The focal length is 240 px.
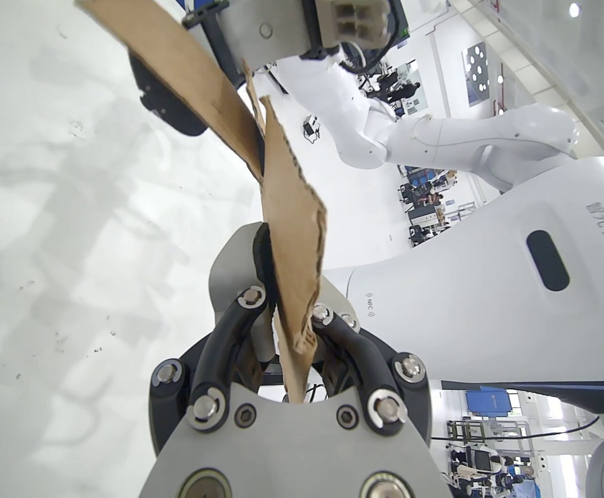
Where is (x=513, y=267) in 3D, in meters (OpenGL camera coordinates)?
(0.242, -0.021, -0.270)

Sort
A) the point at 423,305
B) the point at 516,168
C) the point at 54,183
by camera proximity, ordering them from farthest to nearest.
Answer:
1. the point at 516,168
2. the point at 423,305
3. the point at 54,183

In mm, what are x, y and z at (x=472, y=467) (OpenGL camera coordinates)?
(2910, -3713, -3779)

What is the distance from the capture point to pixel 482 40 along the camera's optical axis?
5428mm

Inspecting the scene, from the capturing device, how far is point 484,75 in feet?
18.32

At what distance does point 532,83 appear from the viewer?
4.91m

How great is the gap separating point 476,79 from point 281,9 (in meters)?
8.10

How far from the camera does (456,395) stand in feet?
16.27

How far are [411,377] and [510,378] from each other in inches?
12.12

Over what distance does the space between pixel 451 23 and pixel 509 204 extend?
8.46 metres

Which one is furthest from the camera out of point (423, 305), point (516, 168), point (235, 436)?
point (516, 168)

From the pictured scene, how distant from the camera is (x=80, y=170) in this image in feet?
0.85

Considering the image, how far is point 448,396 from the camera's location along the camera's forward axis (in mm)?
4770

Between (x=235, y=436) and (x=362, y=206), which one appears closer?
(x=235, y=436)

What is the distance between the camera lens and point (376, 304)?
0.38 m

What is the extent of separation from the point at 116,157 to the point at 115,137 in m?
0.03

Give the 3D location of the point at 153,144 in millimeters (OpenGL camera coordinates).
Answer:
(-223, 157, -347)

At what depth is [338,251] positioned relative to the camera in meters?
2.72

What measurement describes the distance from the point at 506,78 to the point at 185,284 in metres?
8.19

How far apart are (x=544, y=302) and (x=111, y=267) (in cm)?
47.5

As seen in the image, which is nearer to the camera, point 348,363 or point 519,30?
point 348,363

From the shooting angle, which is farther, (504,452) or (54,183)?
(504,452)

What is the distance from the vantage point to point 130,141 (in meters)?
0.32
